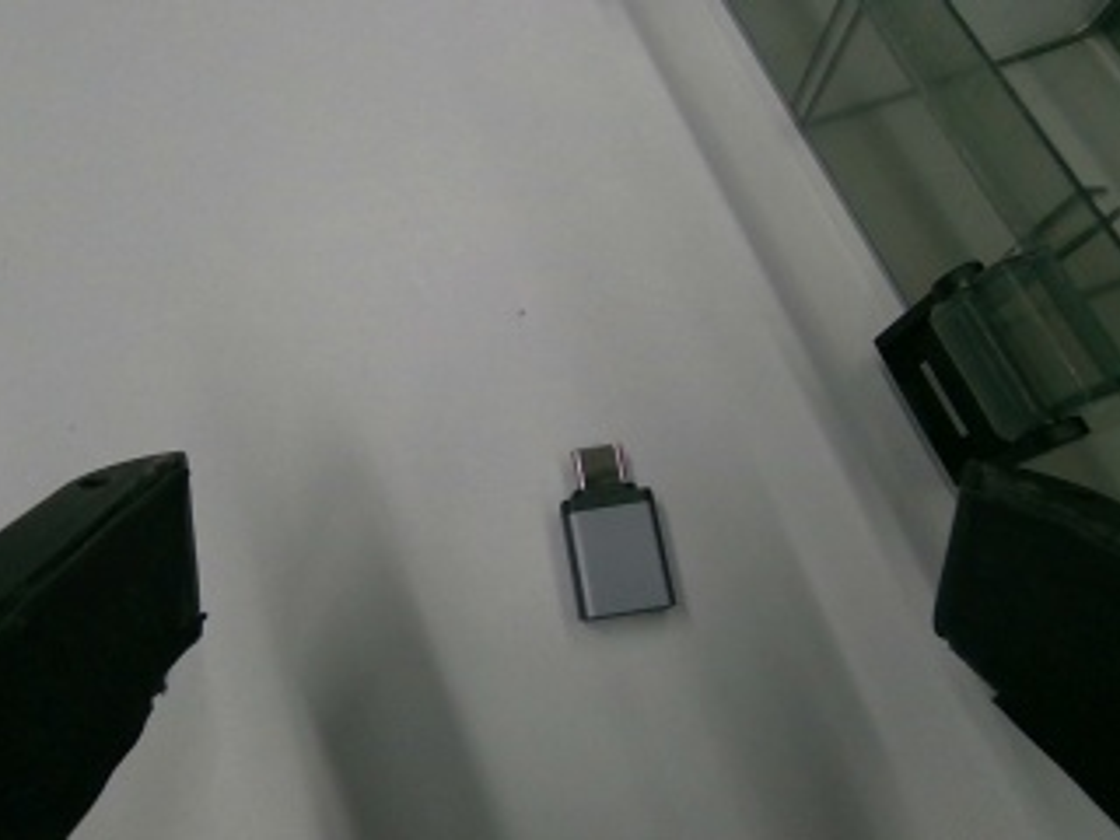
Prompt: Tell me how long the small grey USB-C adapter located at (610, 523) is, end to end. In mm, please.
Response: I'd say 26 mm.

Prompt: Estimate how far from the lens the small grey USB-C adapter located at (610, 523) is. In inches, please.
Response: 4.6 in or so.

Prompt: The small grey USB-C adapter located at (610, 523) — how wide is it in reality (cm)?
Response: About 1.3 cm across.

